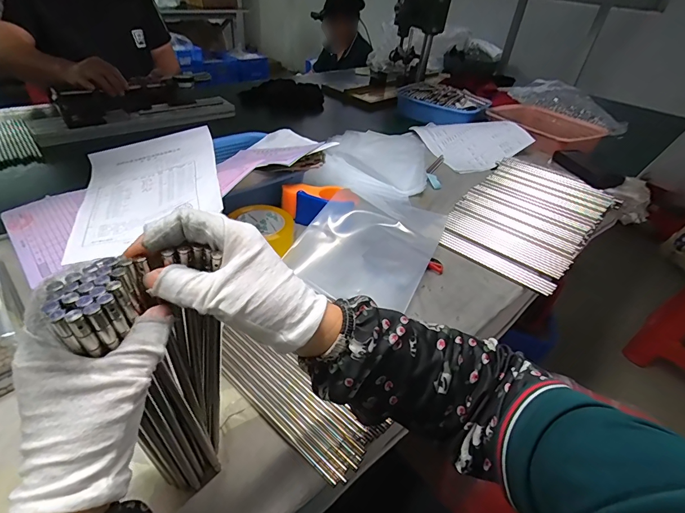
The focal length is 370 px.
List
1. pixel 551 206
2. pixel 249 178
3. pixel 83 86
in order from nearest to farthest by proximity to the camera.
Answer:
pixel 249 178 → pixel 551 206 → pixel 83 86

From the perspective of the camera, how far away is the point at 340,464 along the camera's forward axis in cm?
35.2

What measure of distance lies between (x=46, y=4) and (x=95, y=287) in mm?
1296

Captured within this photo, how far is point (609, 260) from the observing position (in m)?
1.54

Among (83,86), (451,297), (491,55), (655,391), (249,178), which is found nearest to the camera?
(451,297)

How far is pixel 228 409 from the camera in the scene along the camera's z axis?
1.269ft

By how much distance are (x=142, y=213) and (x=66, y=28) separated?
3.153 feet

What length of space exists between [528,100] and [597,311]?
2.945ft

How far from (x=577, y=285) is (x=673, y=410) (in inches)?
20.93

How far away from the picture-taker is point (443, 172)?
0.91 metres

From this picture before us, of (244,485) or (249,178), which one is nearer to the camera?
(244,485)

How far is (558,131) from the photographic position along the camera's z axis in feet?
3.62

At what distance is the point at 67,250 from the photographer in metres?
0.48

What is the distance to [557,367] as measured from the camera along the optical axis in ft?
4.94

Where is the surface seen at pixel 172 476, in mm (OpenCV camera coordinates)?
(-149, 193, 325)

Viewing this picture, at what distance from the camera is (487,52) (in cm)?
161.2

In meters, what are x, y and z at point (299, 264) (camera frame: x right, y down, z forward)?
(-0.064, 0.011, 0.559)

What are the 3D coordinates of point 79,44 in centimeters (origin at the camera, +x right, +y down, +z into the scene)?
(-79.5, -64.0, 112.2)

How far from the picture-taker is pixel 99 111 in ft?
2.97

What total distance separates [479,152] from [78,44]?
121.4 cm

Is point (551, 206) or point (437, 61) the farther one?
point (437, 61)

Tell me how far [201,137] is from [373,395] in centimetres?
58.2
